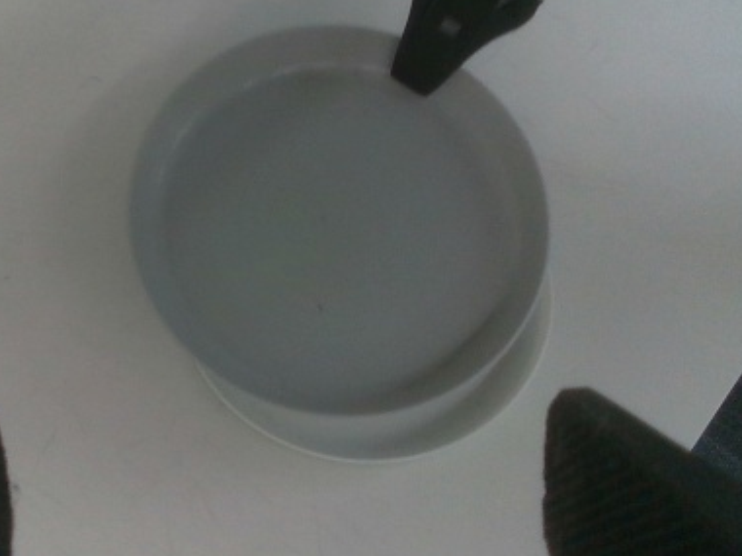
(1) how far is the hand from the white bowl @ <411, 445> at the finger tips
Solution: From the end effector fingertips to the white bowl @ <411, 445> it is 31.3cm.
